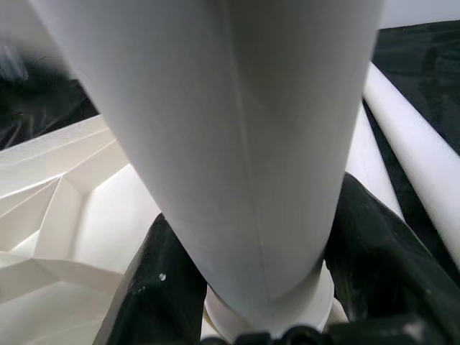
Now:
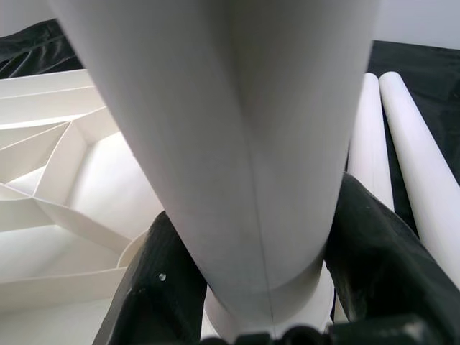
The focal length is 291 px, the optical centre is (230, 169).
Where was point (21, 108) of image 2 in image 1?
[13, 176]
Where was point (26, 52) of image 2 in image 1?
[15, 126]
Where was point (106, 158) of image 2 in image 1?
[101, 205]
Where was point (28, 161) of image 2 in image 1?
[26, 225]
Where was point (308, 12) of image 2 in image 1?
out of view
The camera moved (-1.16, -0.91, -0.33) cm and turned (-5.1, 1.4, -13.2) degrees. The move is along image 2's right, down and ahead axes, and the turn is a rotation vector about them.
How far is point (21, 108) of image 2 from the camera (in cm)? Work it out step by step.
Same point in image 1: (13, 176)
Lens distortion: small
With the camera's turn undone = (13, 176) rotated by (5.1, -1.4, 13.2) degrees = (7, 98)
Disparity in x = 7 − 21 = -14 px
Pixels from centre = 7 − 230 = -223 px
Depth = (focal length × move right − pixels from centre × move ahead) ÷ disparity = (291 × (-1.16) − (-223) × (-0.33)) ÷ (-14) = (-337.56 − 73.59) ÷ (-14) = -411.15 ÷ (-14) = 29.4 cm
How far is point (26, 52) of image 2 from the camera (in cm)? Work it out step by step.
Same point in image 1: (15, 126)
Lens distortion: small
With the camera's turn undone = (15, 126) rotated by (5.1, -1.4, 13.2) degrees = (18, 47)
Disparity in x = 18 − 26 = -8 px, too small to triangulate
Depth by eye ≈ 46.6 cm
